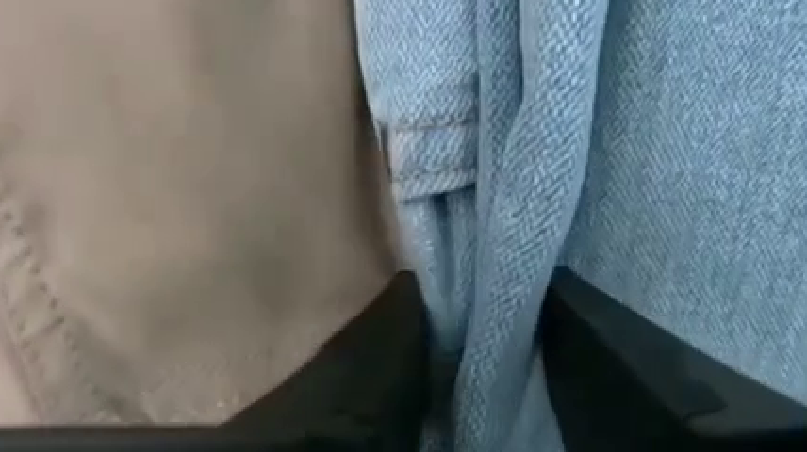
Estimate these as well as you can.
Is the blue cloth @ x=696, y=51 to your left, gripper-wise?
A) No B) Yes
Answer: A
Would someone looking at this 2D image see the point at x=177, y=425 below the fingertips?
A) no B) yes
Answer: B
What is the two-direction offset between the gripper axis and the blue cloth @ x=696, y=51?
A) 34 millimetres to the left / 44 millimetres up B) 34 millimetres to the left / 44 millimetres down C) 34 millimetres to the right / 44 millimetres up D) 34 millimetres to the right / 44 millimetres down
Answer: C
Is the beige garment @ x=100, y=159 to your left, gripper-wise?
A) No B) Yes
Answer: B
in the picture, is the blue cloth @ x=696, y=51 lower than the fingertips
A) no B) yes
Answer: A
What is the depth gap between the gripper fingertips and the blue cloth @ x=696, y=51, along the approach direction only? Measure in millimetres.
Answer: 8 millimetres.
